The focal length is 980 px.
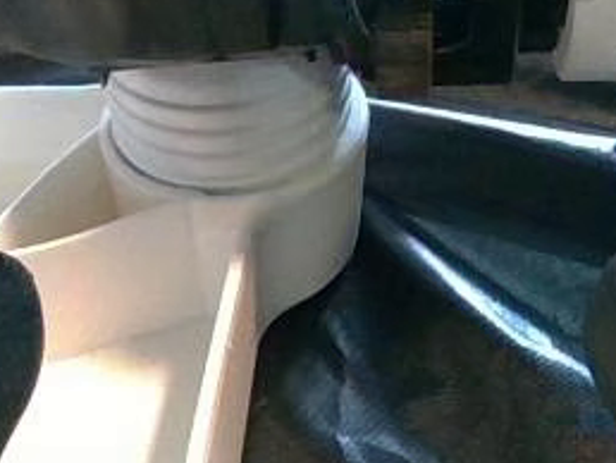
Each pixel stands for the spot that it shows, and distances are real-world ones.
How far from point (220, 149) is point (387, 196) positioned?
62mm

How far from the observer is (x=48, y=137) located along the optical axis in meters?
0.19

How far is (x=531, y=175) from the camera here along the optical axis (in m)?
0.22

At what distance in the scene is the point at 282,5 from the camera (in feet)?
0.45

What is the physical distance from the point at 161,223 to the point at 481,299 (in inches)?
2.65

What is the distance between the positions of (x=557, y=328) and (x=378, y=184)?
0.169 ft

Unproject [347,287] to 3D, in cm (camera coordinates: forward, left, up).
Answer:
(19.8, -0.8, -1.1)

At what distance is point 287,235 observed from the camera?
176 mm

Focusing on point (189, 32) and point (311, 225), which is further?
point (311, 225)

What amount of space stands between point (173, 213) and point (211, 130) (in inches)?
0.64

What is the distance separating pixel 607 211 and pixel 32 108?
0.404 feet

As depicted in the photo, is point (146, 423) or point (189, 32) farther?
point (146, 423)

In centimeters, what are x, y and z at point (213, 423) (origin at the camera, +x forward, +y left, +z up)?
(14.3, 1.4, -2.8)

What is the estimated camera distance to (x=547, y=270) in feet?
0.66

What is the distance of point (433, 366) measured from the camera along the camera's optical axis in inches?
7.19

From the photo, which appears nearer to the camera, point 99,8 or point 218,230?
point 99,8

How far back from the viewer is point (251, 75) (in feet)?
0.51

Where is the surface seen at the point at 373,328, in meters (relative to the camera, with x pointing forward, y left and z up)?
(0.190, -0.013, -0.019)

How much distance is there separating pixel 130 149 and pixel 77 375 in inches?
1.66

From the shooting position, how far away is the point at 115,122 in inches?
6.75

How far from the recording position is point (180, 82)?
0.15 metres
